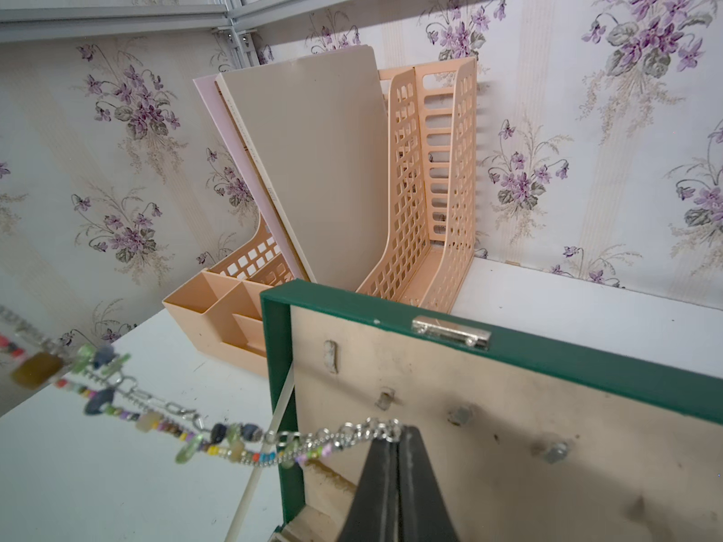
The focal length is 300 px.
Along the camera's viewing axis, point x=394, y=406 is 0.17m out.
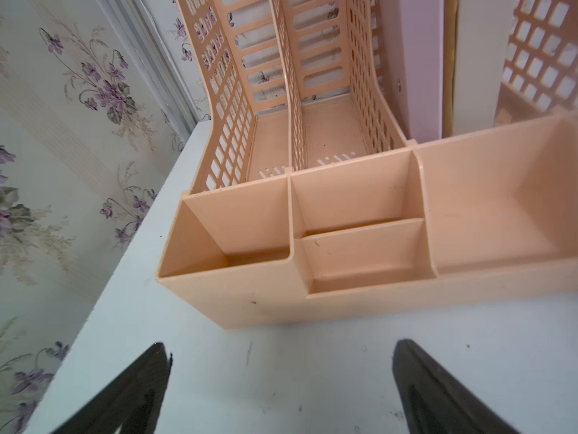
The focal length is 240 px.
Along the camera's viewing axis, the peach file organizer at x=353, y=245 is 0.17m out.
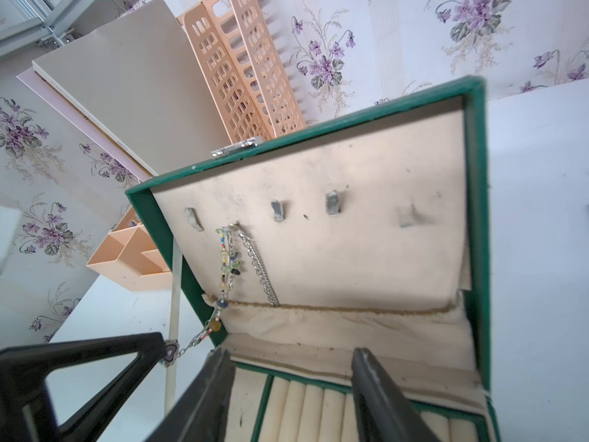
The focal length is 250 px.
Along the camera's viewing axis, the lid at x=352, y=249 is 0.16m out.
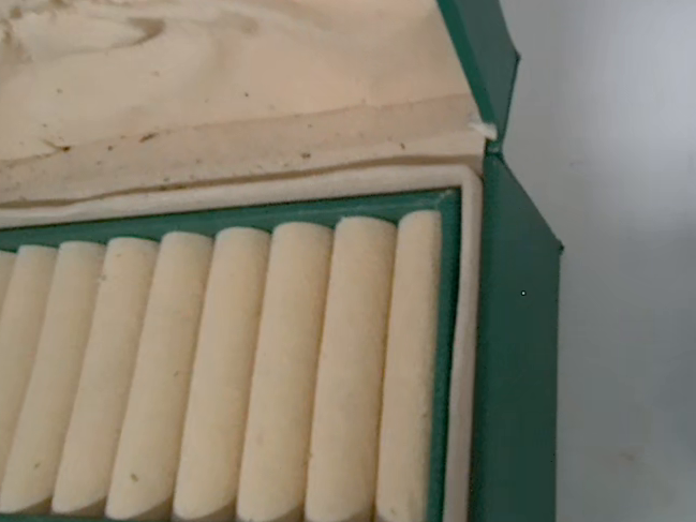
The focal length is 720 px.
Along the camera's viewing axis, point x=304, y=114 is 0.19m out.
